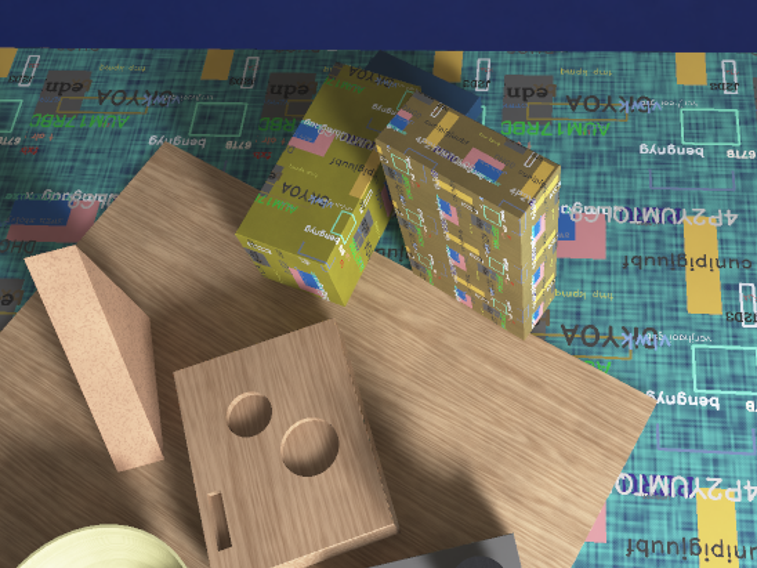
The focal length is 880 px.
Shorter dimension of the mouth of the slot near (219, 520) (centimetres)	1.1
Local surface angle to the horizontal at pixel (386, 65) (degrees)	0
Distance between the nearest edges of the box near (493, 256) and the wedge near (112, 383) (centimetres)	25.0
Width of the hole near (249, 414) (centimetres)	3.9
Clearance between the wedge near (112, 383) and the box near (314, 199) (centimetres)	11.1
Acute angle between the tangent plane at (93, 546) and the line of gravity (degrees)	37
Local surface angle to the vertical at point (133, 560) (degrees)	48
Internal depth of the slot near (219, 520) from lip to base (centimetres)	0.9
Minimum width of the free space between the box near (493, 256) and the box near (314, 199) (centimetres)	4.6
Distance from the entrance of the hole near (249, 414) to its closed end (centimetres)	0.9
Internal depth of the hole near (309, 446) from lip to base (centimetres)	0.8
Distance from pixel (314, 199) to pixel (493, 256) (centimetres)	19.0
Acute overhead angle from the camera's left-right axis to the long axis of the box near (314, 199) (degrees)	65
